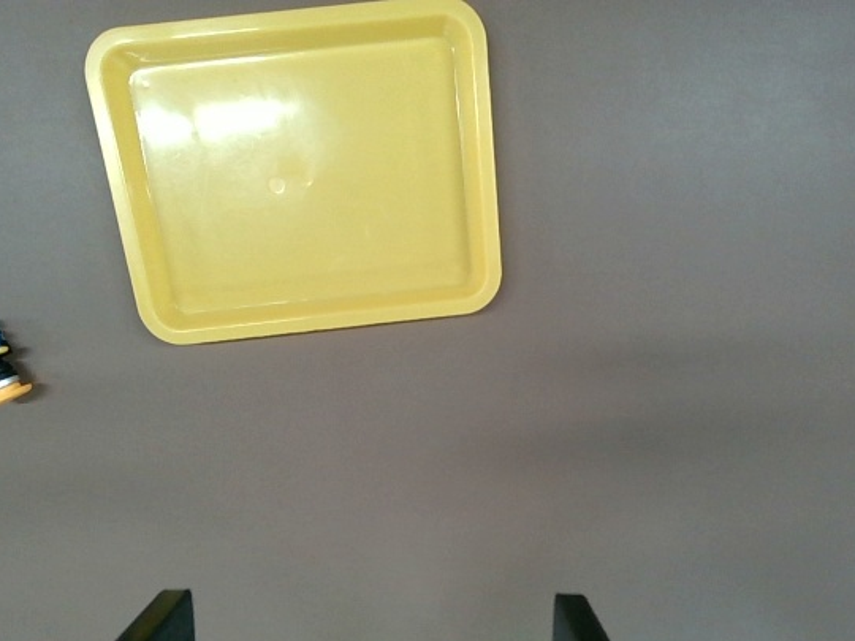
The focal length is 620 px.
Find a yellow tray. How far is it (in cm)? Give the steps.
Position in the image: (298, 157)
Opposite edges: (112, 190), (491, 151)
Span in the image = sqrt((491 - 112)^2 + (190 - 151)^2) = 381 px
Physical span: about 33.6 cm
Distance = focal length * physical span / span in the image = 620 * 33.6 / 381 = 54.7 cm
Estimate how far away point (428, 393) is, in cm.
61.8
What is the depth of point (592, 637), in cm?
12.5
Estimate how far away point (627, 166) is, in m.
0.569
